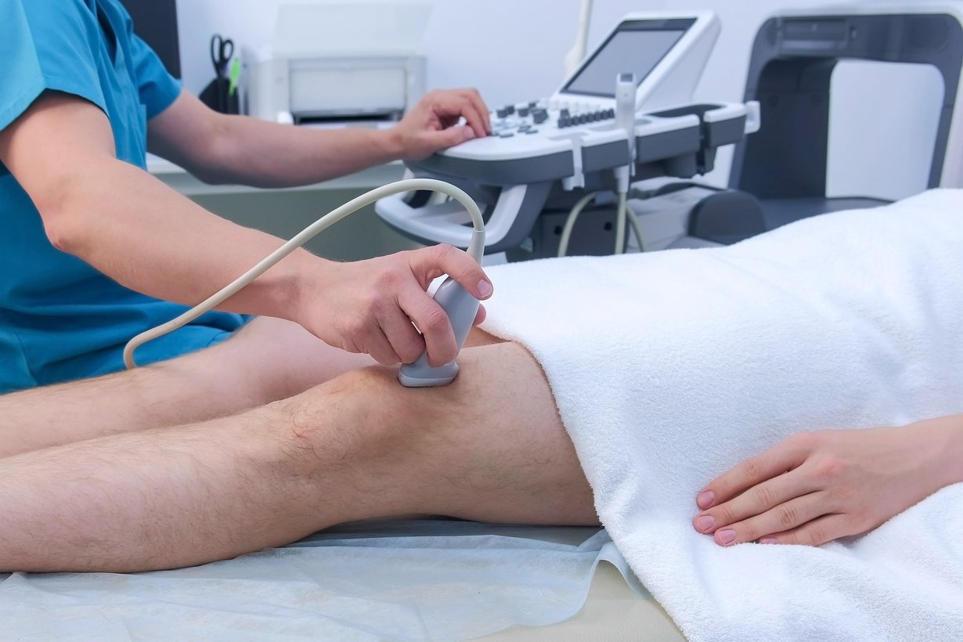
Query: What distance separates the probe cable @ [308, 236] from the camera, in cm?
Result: 120.1 cm
